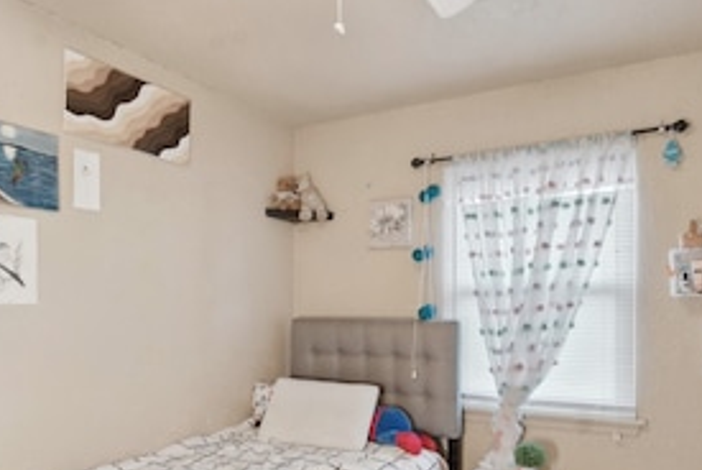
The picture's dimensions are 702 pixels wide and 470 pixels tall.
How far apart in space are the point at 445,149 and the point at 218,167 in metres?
1.20

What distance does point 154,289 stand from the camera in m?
2.62

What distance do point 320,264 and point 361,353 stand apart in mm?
658

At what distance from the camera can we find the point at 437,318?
2.99m

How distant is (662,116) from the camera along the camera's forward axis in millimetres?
2601

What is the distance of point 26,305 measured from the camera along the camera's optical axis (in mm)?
2127

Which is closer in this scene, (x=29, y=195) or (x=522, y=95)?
(x=29, y=195)

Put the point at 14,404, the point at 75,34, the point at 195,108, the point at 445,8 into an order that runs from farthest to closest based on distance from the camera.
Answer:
the point at 195,108 > the point at 75,34 > the point at 14,404 > the point at 445,8

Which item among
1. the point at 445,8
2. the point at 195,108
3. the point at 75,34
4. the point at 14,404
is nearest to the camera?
the point at 445,8

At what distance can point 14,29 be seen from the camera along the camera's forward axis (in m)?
2.22

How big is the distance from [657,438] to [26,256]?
2.72 metres

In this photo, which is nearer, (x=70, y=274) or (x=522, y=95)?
(x=70, y=274)

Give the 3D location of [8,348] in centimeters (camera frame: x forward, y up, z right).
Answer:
(205, -43, -123)

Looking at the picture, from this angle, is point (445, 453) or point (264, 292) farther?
point (264, 292)

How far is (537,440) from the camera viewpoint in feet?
8.62

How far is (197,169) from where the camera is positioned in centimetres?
292

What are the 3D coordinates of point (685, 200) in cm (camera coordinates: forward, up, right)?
(250, 13, 148)

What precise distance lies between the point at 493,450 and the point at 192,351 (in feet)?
5.19

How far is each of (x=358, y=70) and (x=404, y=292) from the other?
3.77 ft

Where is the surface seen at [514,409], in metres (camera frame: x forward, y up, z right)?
(2.65, -0.88, 0.81)

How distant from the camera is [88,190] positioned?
2394 mm

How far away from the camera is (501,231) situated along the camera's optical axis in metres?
2.86

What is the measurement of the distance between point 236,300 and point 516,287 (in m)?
1.47
